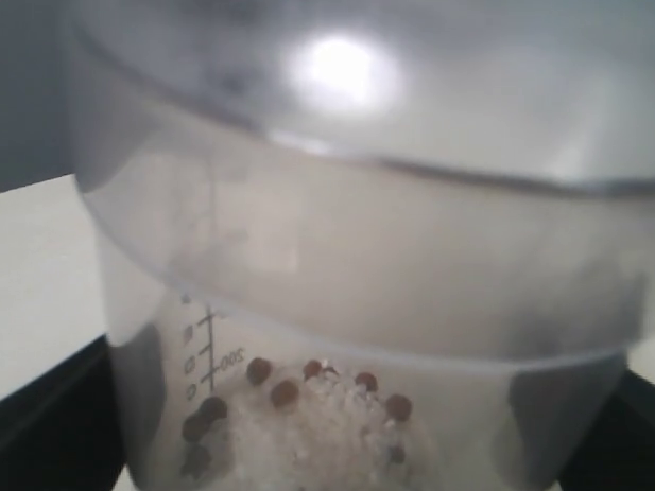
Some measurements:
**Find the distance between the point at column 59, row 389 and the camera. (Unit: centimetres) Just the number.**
8.9

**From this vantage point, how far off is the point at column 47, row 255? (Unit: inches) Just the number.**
11.2

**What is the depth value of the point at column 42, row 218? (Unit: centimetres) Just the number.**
31.2

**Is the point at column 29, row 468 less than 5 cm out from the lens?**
No

